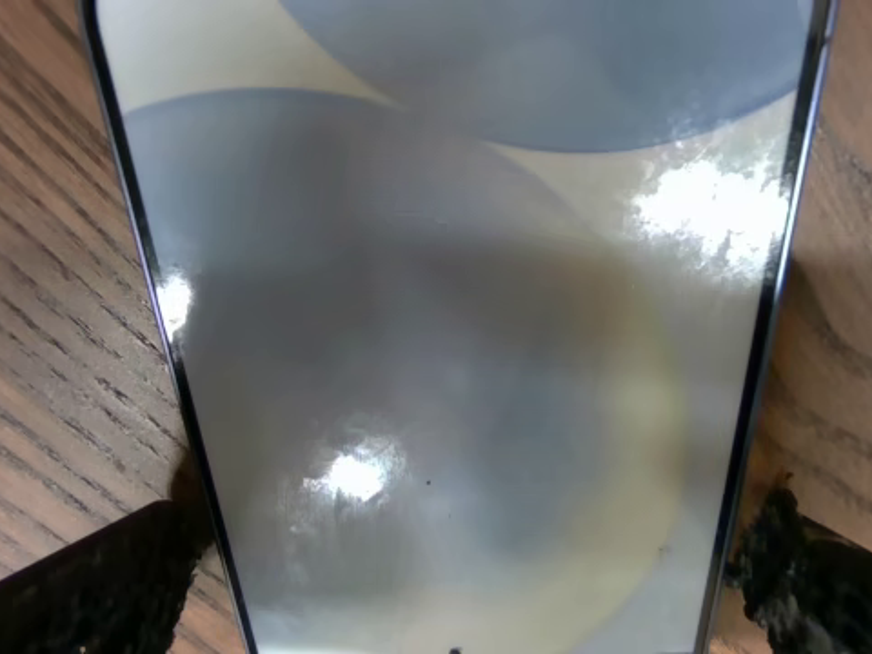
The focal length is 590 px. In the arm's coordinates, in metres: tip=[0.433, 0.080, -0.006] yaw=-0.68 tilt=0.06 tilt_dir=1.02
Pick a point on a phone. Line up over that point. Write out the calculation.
Phone: at (478, 273)
Where the gripper would land: (473, 536)
Gap right in the image ~ 0.001 m
Gap up in the image ~ 0.047 m
Image right, in the arm's axes = (cos(yaw), sin(yaw)) = (cos(-0.68), sin(-0.68)) = (0.778, -0.629)
Image up, in the arm's axes = (-sin(yaw), cos(yaw)) = (0.629, 0.778)
Move = gap right * image right + gap up * image up = 0.001 * (0.778, -0.629) + 0.047 * (0.629, 0.778) = (0.030, 0.036) m
Goal = tip + move = (0.433, 0.080) + (0.030, 0.036) = (0.463, 0.116) m
Length of the move = sqrt(0.030**2 + 0.036**2) = 0.047 m
Lined up already (within 0.02 m)? 0.047 >= 0.02, so no
